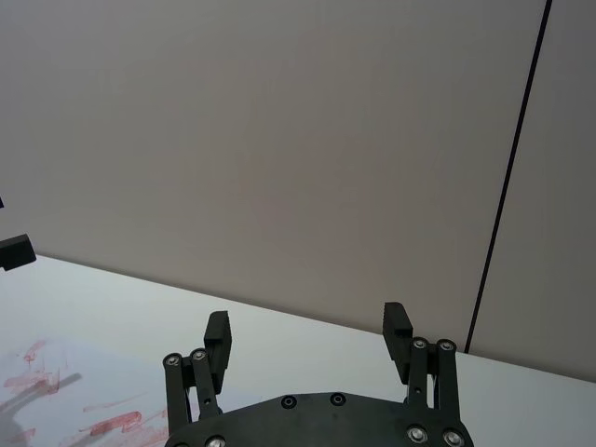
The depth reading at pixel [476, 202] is 41.1 cm.
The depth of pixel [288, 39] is 41.8 cm.
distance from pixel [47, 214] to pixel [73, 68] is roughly 23.7 cm
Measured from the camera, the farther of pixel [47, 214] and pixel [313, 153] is pixel [47, 214].
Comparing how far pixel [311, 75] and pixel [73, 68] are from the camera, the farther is pixel [73, 68].
